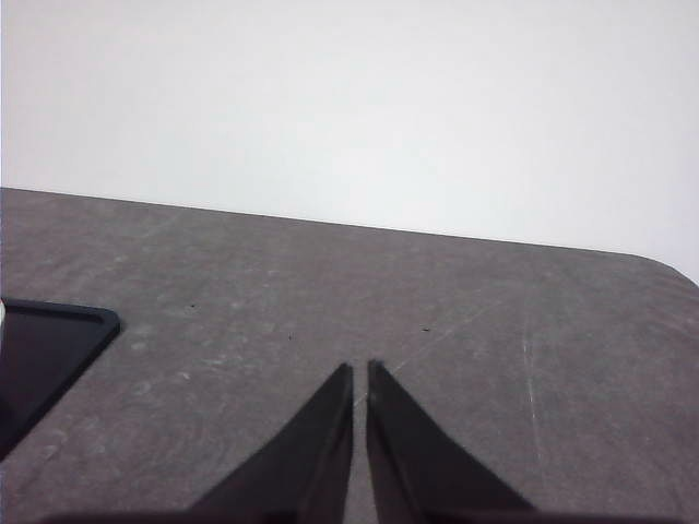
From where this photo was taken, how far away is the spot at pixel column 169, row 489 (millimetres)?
Looks like 283 millimetres.

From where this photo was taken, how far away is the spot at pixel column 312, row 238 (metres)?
Around 0.678 metres.

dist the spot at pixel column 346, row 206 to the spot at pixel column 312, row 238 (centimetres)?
Around 8.4 centimetres, point to point.

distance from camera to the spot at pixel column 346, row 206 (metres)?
Looks like 0.729 metres.

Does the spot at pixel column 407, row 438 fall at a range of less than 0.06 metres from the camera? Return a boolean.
false

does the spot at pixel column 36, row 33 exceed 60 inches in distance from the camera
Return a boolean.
false

